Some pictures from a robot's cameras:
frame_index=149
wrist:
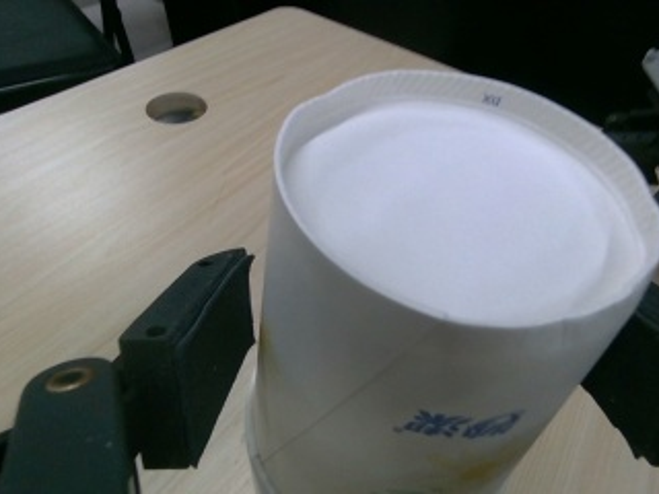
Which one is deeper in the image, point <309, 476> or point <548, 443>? point <548, 443>
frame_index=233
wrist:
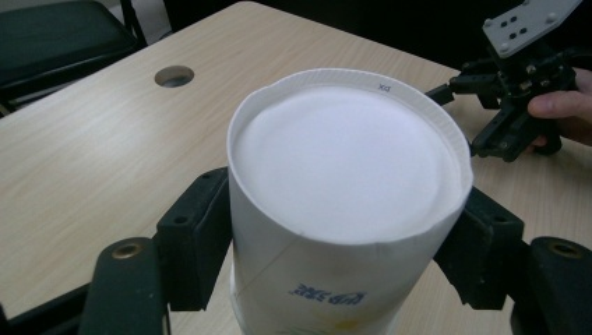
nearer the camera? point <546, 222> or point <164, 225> point <164, 225>
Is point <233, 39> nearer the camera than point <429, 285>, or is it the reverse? point <429, 285>
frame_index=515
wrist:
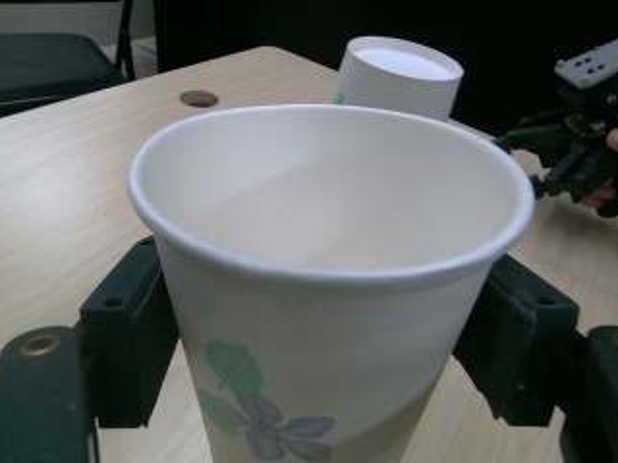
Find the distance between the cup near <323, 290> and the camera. roughly 0.051 m
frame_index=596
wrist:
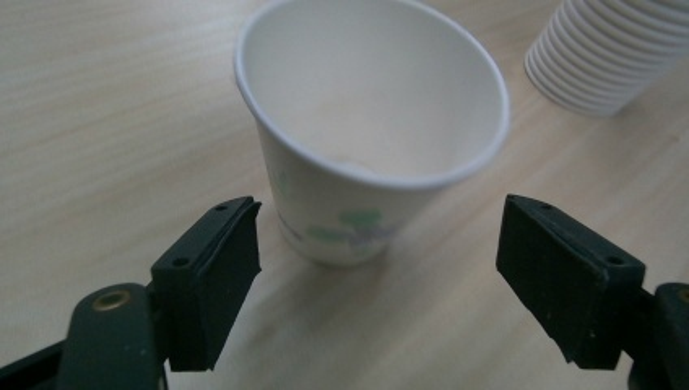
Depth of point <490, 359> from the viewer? roughly 0.137 m
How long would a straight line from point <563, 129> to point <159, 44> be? roughly 0.243 m
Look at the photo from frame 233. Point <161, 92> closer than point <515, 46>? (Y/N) N
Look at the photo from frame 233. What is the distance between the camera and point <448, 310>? roughly 0.224 m
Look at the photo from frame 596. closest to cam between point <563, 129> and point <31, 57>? point <31, 57>
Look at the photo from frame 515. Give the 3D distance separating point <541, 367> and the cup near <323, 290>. roughly 0.045 m
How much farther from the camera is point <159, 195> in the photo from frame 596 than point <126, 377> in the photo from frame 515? 0.082 m
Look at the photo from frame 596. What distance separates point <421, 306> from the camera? roughly 0.144 m
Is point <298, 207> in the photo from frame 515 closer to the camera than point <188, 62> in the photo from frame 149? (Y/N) Y
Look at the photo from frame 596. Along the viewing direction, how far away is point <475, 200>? roughly 0.176 m
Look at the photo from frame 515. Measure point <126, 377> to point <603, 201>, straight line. roughly 0.477 m
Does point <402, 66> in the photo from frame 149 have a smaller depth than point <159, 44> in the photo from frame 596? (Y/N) N
